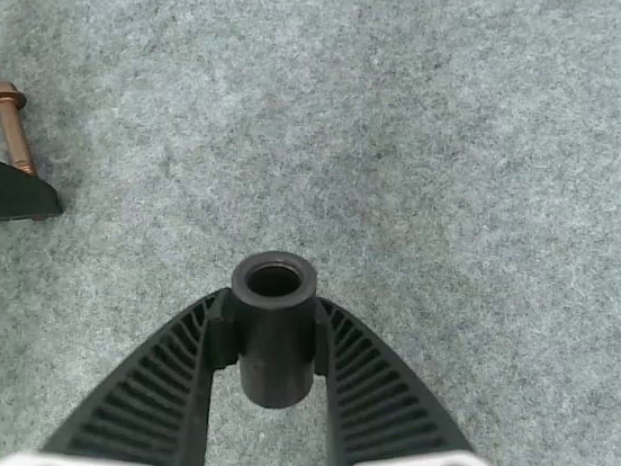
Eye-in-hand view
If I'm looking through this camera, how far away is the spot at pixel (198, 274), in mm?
246 millimetres
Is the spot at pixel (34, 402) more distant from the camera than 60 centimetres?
nope
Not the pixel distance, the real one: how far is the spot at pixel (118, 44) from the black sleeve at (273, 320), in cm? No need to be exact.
23 centimetres
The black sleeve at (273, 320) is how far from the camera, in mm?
116 millimetres
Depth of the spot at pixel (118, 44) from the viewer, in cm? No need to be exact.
28 centimetres
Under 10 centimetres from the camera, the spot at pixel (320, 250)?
nope
